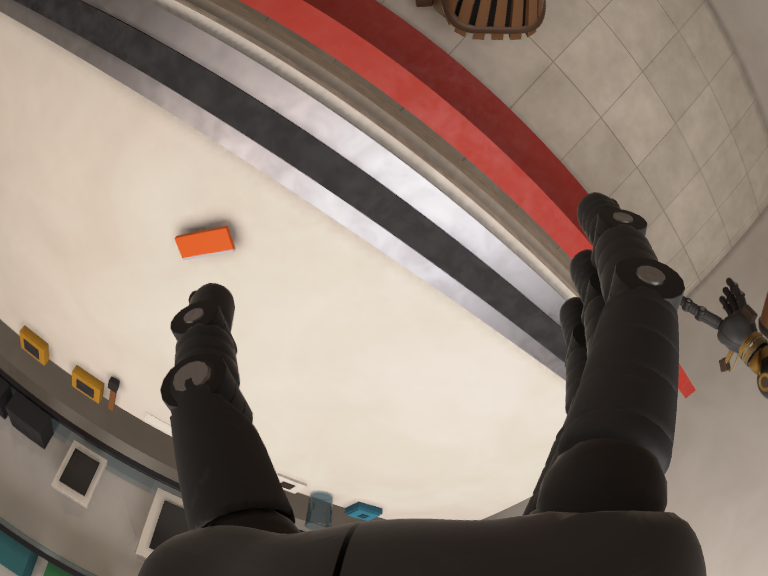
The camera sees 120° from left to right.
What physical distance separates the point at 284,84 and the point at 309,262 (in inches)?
13.03

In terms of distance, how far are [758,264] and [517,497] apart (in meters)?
1.92

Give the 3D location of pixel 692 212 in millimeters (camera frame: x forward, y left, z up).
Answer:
(1462, -1658, 406)

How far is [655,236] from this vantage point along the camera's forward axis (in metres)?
1.55

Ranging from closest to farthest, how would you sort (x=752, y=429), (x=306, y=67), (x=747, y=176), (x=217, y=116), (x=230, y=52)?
(x=230, y=52), (x=217, y=116), (x=306, y=67), (x=752, y=429), (x=747, y=176)

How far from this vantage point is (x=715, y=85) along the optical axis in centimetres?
107.5

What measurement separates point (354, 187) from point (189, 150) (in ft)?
1.02

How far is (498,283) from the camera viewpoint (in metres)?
0.68

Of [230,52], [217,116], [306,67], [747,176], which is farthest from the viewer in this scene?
[747,176]

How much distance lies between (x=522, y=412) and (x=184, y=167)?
1.02 metres

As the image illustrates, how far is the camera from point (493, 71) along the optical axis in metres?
1.19

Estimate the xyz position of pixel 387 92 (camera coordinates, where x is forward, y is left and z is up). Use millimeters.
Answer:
(513, -5, 301)

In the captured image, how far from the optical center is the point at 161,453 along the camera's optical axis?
157.5 centimetres

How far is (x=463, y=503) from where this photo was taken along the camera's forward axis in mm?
1307

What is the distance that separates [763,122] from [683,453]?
1.89 meters

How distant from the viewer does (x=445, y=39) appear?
3.715ft

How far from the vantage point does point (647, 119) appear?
4.045 ft

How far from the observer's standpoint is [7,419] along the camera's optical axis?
2.876ft

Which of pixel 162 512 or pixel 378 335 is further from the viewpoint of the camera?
pixel 162 512

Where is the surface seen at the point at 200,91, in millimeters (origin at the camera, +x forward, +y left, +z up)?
(482, 294, 315)

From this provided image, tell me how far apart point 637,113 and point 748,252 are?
1.24 m

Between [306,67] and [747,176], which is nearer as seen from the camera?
[306,67]

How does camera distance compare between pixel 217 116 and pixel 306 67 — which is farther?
pixel 306 67
